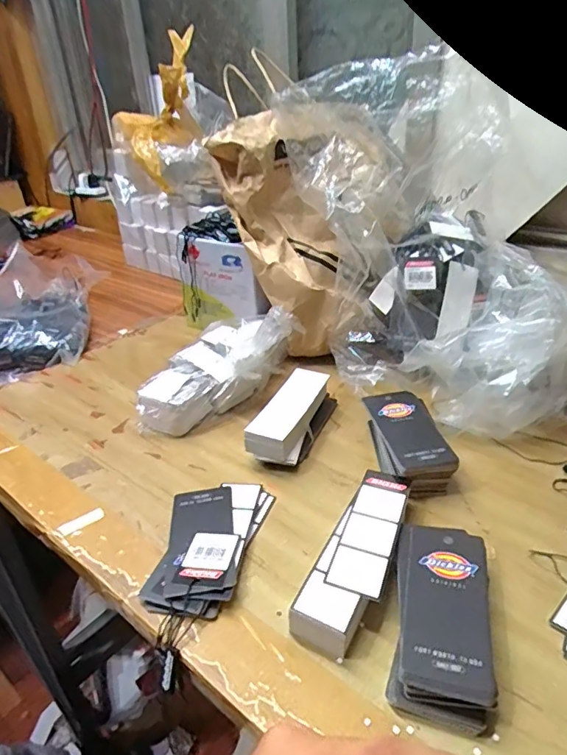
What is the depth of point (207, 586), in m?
0.362
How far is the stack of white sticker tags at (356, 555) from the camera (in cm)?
35.7
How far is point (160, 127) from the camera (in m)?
0.765
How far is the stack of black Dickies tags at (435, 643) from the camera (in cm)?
31.6
